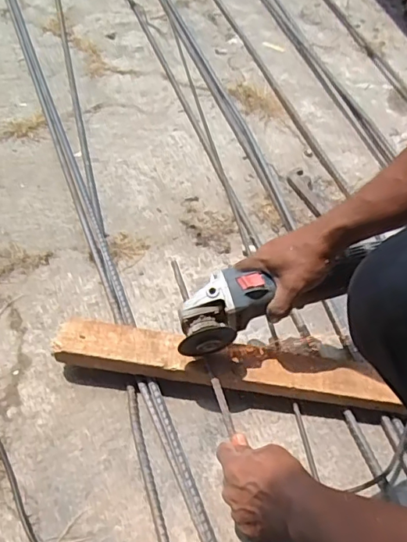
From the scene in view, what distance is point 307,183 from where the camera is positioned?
0.995 meters

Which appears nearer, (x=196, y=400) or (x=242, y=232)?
(x=196, y=400)

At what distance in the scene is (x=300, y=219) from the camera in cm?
93.8

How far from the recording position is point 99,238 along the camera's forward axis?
83.2 cm

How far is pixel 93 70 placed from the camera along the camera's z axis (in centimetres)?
118.4

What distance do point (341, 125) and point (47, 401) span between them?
86.8cm

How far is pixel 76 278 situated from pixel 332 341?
15.72 inches

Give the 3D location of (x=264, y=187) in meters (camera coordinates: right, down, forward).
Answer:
(0.111, -0.151, 0.989)

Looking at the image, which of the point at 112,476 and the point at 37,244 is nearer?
the point at 112,476

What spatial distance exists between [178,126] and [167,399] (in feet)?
2.066

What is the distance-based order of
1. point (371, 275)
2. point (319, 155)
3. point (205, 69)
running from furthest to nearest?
point (205, 69) > point (319, 155) > point (371, 275)

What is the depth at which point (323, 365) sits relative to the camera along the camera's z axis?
0.671 metres

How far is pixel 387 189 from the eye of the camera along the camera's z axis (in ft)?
1.766

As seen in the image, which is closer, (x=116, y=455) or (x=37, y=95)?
(x=116, y=455)

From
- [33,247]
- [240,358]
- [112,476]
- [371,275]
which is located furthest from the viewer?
[33,247]

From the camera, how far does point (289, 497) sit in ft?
1.487

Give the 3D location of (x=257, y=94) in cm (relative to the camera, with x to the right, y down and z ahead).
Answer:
(11.4, -37.7, 118.1)

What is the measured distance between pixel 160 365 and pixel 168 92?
2.363 ft

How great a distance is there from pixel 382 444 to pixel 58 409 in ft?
1.391

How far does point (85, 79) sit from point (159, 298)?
63.5 cm

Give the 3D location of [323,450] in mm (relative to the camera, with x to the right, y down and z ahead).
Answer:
(153, 232, 642)

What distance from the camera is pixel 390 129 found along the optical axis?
1184 millimetres

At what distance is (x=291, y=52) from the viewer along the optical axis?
129.3 cm
